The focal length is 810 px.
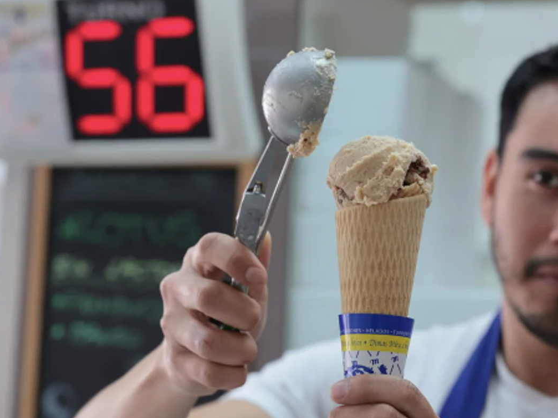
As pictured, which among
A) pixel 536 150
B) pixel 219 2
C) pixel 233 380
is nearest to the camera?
pixel 233 380

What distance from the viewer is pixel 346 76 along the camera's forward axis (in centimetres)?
218

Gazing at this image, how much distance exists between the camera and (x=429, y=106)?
220cm

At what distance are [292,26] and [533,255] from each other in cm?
114

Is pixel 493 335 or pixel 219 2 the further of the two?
pixel 219 2

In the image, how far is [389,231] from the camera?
31.4 inches

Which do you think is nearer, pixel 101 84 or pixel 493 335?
pixel 493 335

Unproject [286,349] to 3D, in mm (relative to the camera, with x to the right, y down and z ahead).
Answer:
(21, 373, 2152)

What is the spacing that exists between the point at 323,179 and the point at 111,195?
626 mm

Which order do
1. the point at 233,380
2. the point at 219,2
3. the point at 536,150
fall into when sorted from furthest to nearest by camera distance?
1. the point at 219,2
2. the point at 536,150
3. the point at 233,380

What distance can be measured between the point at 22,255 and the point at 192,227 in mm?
528

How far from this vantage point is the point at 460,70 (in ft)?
7.42

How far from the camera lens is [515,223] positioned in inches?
52.5

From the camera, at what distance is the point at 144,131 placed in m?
2.19

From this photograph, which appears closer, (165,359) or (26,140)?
(165,359)

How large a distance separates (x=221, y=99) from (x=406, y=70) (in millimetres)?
508

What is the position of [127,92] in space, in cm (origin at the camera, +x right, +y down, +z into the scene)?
(-41, -31, 218)

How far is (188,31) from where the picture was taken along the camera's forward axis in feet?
6.90

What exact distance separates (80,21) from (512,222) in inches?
53.4

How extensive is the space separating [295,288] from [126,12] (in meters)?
0.86

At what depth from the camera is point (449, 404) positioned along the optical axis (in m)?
1.41

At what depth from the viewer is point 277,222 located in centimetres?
217

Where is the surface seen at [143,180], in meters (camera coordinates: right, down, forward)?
(-0.39, -0.08, 2.33)
